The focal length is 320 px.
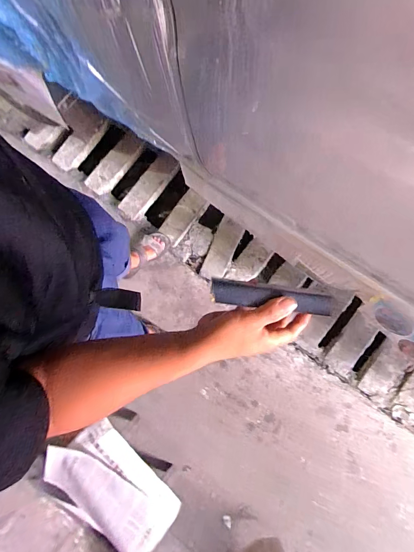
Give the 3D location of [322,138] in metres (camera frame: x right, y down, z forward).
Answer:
(0.153, -0.182, 0.423)

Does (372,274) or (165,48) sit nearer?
(165,48)

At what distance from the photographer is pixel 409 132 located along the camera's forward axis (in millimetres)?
332

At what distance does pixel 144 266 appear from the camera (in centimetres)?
140.7

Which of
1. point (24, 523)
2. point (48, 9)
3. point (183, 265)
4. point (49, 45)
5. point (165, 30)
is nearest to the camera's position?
point (165, 30)

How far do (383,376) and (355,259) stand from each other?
2.434 feet

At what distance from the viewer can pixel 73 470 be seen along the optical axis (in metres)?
1.008

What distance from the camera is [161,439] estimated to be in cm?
122.3

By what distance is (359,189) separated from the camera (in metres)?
0.795

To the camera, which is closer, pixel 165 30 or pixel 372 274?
pixel 165 30

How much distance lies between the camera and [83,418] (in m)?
0.368

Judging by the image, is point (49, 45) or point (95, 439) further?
point (95, 439)

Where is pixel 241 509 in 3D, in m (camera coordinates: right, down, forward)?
(0.132, 0.889, 1.215)

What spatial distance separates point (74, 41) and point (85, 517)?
1.338 metres

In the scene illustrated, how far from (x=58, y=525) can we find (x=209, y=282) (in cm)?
96.7

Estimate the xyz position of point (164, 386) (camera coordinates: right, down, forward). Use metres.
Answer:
(-0.175, 0.457, 1.313)

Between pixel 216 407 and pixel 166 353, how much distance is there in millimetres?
976

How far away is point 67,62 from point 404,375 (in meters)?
1.544

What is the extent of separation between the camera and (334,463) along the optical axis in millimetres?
1230

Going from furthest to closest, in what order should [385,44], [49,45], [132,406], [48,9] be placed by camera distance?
[132,406]
[49,45]
[48,9]
[385,44]

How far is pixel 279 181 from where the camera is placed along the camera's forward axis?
866 mm

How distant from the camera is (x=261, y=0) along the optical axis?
0.320 meters

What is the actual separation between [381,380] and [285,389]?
0.402 m
